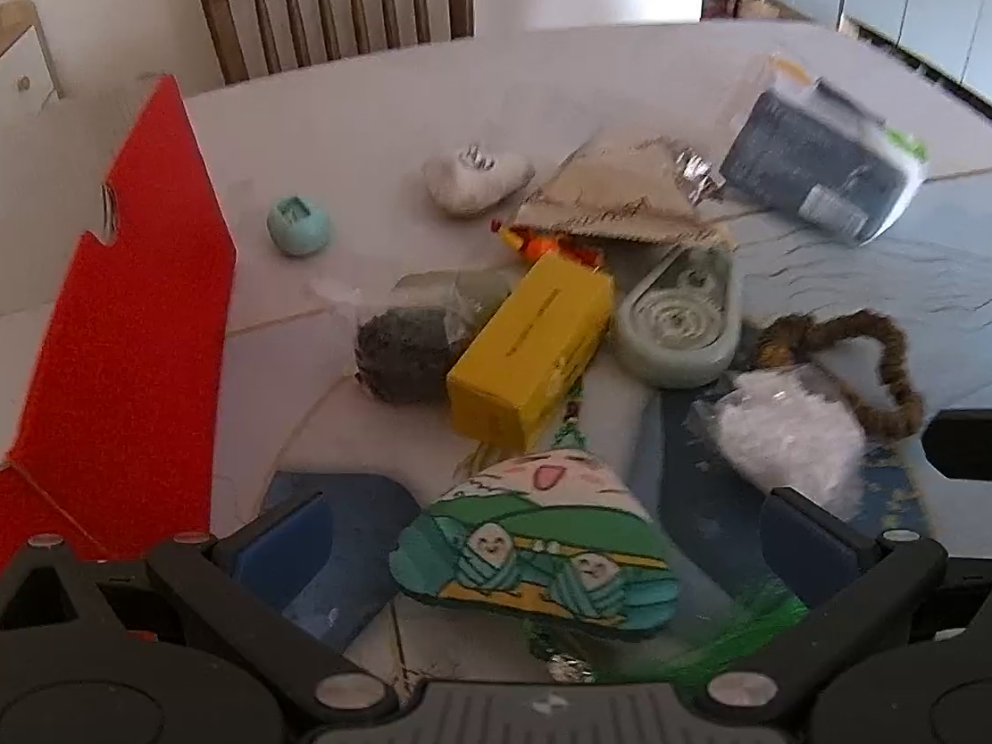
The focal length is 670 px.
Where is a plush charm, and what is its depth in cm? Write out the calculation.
Pixel: (546, 535)
Edges: (423, 511), (664, 556)
Size in pixels = sqrt((664 - 423)**2 + (556 - 511)**2) = 245 px
Real size ~ 6.9 cm
Depth = focal length * real size / size in pixels = 670 * 6.9 / 245 = 18.9 cm
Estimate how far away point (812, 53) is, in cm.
51.4
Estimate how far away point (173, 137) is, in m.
0.244
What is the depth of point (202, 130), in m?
0.432
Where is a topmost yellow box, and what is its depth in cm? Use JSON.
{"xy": [517, 370], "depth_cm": 22.8}
